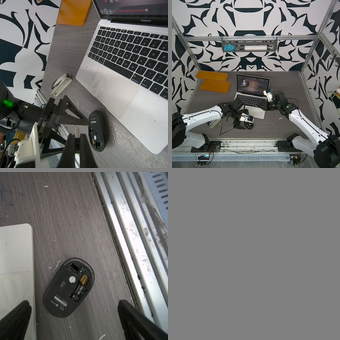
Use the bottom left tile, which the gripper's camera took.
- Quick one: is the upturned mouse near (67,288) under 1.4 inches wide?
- no
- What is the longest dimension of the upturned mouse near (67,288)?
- Roughly 3.7 inches at its longest.
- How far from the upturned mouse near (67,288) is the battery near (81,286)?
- About 0.9 inches.
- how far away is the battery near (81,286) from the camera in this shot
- 5.8 inches, roughly.
